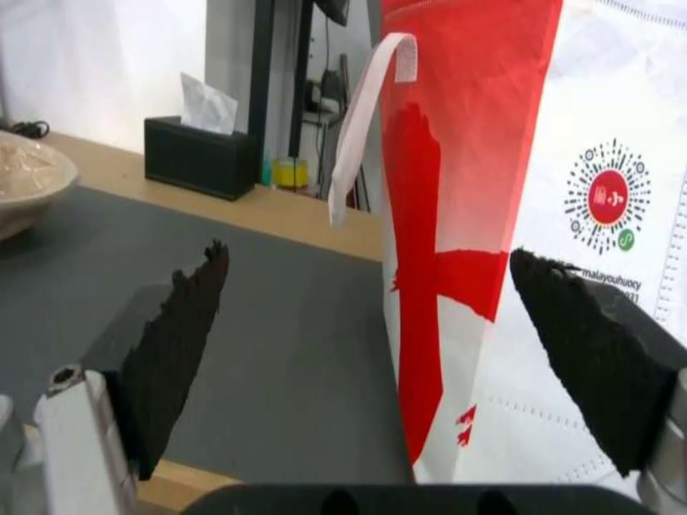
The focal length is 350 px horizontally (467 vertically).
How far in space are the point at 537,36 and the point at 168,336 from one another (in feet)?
0.643

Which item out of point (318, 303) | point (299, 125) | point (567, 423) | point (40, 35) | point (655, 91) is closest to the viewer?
point (655, 91)

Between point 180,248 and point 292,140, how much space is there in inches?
41.73

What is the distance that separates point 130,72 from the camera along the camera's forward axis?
84.9 cm

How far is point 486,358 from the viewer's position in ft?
0.674

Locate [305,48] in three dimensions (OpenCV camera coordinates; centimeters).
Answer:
(-15.2, -63.9, 141.8)

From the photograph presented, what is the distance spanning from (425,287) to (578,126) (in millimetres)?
110

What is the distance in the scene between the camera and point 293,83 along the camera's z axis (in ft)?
4.634

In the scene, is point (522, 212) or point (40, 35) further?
point (40, 35)

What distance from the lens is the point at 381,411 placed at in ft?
1.111

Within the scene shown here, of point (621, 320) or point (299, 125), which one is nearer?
point (621, 320)

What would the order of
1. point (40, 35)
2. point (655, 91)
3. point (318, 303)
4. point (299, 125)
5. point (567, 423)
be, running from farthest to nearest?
point (299, 125) > point (40, 35) > point (318, 303) > point (567, 423) > point (655, 91)

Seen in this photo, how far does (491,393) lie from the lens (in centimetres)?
20.9

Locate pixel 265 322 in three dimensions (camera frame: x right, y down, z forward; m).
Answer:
(-0.092, 0.059, 0.414)

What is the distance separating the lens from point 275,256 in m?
0.555

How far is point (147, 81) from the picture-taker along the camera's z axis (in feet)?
2.790

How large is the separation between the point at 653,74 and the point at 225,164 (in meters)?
0.666

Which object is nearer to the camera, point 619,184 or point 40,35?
point 619,184

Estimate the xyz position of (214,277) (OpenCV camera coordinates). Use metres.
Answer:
(-0.042, 0.005, 0.113)

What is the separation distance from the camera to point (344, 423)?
320 mm

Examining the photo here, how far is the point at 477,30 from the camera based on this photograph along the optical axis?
196 millimetres

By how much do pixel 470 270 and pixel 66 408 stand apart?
191mm

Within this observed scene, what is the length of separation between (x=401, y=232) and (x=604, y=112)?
130mm
